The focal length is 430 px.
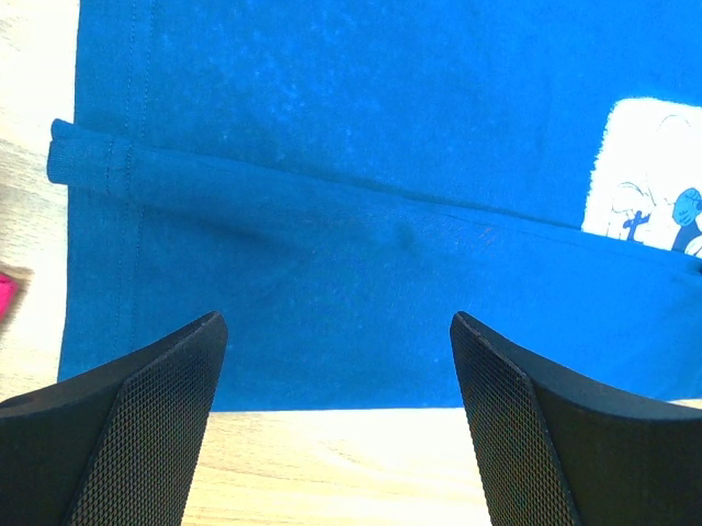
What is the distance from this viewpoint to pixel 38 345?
0.183 meters

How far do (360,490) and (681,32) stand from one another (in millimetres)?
326

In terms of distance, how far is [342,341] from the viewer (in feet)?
0.740

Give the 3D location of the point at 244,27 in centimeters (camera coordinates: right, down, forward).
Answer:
(-4.6, -10.1, 17.9)

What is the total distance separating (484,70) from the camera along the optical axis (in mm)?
216

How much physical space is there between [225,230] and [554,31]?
197 mm

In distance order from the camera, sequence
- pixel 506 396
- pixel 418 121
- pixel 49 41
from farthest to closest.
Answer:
pixel 418 121 > pixel 49 41 > pixel 506 396

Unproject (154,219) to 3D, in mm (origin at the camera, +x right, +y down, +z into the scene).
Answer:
(-87, -21, 185)

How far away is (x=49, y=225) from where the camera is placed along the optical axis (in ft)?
0.572

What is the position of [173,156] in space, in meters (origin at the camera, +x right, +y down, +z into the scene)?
(-0.077, -0.048, 0.182)

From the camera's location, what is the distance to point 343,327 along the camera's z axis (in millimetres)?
224

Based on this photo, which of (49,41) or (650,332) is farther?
(650,332)

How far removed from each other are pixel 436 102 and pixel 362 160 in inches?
1.87

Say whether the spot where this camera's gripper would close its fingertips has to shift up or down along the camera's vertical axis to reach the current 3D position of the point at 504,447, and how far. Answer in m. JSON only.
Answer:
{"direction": "down", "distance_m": 0.023}

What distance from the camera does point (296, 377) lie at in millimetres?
222

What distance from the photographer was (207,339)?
0.132 m

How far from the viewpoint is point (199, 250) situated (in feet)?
0.635

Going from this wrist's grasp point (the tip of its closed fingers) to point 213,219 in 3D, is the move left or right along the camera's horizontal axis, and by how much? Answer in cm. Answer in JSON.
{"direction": "left", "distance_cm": 5.7}

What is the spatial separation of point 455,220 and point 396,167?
1.75 inches

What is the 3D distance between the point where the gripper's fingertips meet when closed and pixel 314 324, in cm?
7.2

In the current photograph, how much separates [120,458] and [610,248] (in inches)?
11.06

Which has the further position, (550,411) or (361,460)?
(361,460)

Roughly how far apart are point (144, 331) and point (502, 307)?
0.192 meters

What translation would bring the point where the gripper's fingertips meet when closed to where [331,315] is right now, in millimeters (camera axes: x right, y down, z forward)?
(-5, 5, 71)

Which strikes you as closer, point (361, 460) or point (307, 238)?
point (307, 238)

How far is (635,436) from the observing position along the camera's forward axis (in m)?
0.052

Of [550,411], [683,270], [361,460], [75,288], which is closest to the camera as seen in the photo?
[550,411]
